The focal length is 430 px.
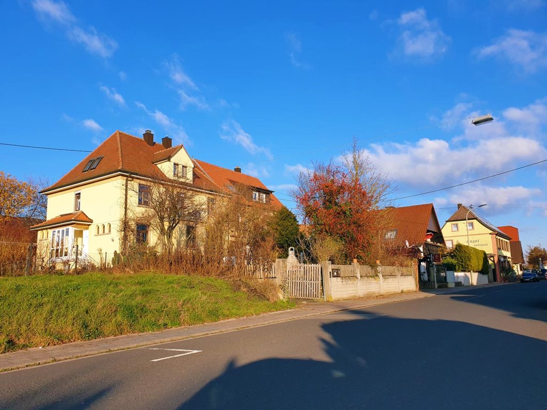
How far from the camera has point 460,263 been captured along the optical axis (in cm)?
4659

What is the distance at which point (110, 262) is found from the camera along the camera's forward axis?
71.0 feet

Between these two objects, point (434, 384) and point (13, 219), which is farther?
point (13, 219)

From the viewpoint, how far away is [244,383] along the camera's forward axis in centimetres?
605

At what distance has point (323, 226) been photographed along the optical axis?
25891mm

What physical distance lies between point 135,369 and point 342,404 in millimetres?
3842

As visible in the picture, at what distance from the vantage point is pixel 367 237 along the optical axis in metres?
25.6

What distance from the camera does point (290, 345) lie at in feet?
29.5

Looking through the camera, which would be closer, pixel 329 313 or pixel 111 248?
pixel 329 313

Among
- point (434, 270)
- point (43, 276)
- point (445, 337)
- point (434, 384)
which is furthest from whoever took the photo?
point (434, 270)

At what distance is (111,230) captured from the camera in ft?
97.7

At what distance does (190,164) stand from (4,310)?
85.8ft

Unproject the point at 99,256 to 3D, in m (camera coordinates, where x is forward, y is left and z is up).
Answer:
(30.14, 12.31, -3.64)

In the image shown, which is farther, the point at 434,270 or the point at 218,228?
the point at 434,270

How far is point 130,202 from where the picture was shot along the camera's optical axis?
30.0 metres

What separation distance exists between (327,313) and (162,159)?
853 inches

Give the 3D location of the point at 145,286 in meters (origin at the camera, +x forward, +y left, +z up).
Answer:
(14.24, 4.27, -2.72)

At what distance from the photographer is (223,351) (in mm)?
8625

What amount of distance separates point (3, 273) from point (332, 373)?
12836 millimetres

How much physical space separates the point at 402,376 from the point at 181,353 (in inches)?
176

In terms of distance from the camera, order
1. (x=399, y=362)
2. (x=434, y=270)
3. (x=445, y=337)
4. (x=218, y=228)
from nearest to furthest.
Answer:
(x=399, y=362) < (x=445, y=337) < (x=218, y=228) < (x=434, y=270)

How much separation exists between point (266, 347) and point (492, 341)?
4.80 m

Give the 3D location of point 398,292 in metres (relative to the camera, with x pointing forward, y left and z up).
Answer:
(28.48, -8.32, -5.86)
